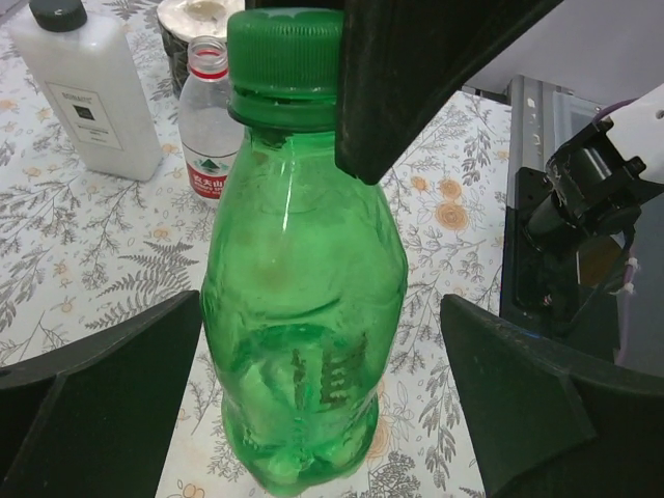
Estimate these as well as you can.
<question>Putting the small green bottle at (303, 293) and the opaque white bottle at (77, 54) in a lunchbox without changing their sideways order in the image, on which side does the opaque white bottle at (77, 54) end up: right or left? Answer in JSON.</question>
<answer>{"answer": "left"}</answer>
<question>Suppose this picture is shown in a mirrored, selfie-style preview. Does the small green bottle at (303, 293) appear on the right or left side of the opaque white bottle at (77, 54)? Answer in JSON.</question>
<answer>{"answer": "left"}</answer>
